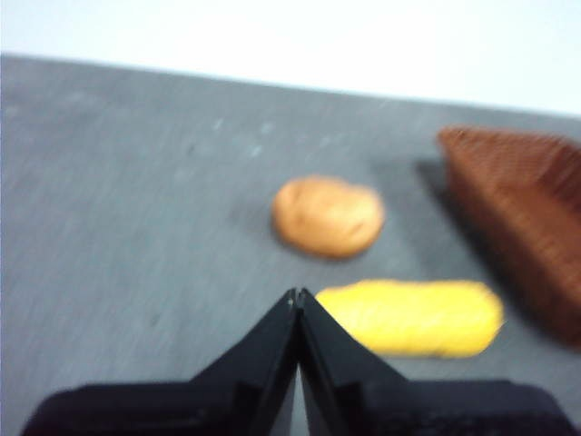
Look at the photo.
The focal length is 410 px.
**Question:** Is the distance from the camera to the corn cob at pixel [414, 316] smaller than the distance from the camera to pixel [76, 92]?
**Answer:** yes

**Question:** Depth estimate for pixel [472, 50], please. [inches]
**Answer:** 28.7 in

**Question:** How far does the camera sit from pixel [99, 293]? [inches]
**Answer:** 11.2 in

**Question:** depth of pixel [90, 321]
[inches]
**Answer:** 10.4 in

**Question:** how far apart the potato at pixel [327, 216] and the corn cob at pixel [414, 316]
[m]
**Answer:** 0.101 m

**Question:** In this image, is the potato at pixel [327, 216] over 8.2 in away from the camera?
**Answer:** yes

